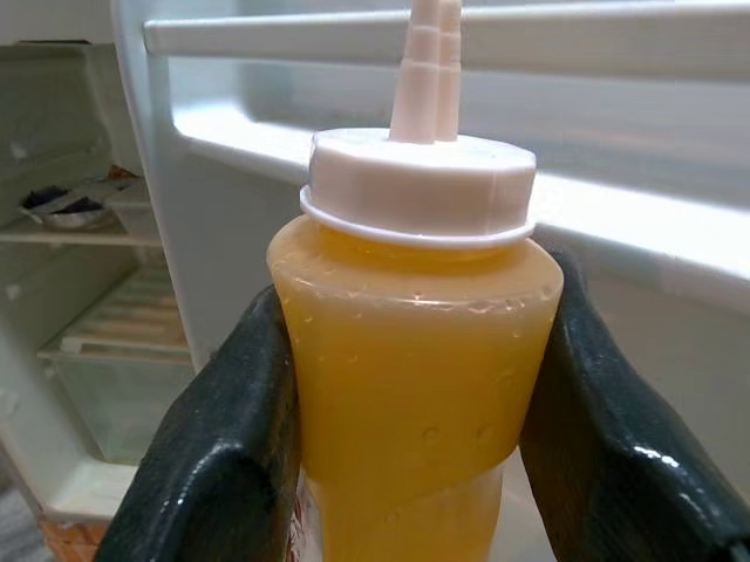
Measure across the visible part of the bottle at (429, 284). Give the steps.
Real size ≈ 4.2 cm
Edges: (284, 309), (554, 263)
Apparent size = √((554 − 284)² + (309 − 263)²) = 274 px
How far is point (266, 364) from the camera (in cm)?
6.3
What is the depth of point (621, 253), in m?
0.098
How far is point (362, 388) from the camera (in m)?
0.065
